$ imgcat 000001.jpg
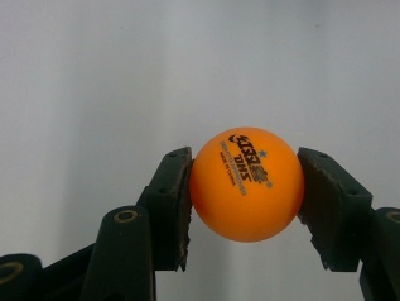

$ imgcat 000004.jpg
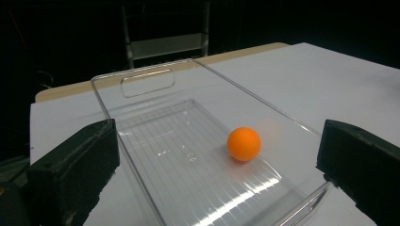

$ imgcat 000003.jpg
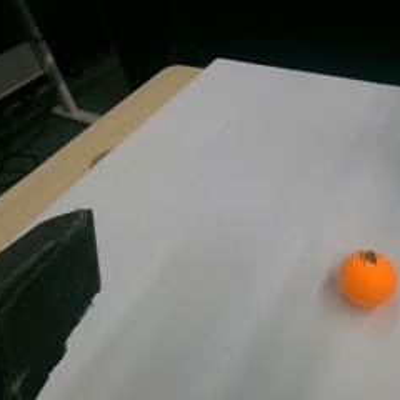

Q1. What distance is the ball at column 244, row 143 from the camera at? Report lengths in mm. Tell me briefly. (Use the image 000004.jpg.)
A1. Close to 236 millimetres.

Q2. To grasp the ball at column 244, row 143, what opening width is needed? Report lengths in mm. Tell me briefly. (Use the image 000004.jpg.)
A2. 40 millimetres

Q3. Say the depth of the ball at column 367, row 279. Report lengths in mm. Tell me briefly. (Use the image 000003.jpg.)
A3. Maybe 245 millimetres.

